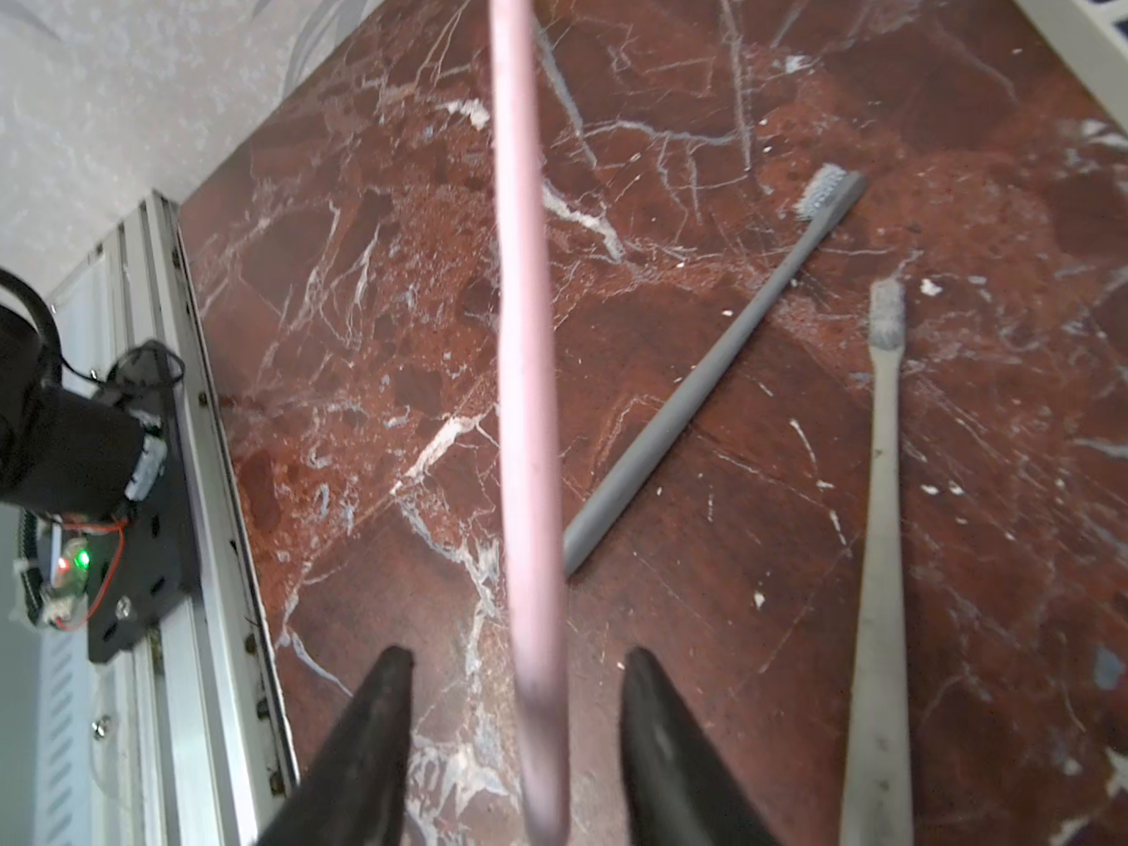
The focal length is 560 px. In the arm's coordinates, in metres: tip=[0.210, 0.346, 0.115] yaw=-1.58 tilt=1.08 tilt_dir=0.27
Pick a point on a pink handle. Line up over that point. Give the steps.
Pink handle: at (538, 532)
Where the gripper would land: (670, 694)
Offset right in the picture ≈ 0.017 m, after correcting for the viewing angle (in raw pixels, the point is left of the landing spot)
Offset up in the picture ≈ 0.013 m
Picture right, in the arm's axes = (cos(yaw), sin(yaw)) = (cos(-1.58), sin(-1.58)) = (-0.009, -1.000)
Picture up, in the arm's axes = (-sin(yaw), cos(yaw)) = (1.000, -0.009)
Move = offset right × picture right + offset up × picture up = 0.017 × (-0.009, -1.000) + 0.013 × (1.000, -0.009) = (0.013, -0.017) m
Goal = tip + move = (0.210, 0.346) + (0.013, -0.017) = (0.223, 0.329) m
Length of the move = √(0.013² + (-0.017)²) = 0.021 m
Already lined up (within 0.02 m)? 0.021 ≥ 0.02, so no
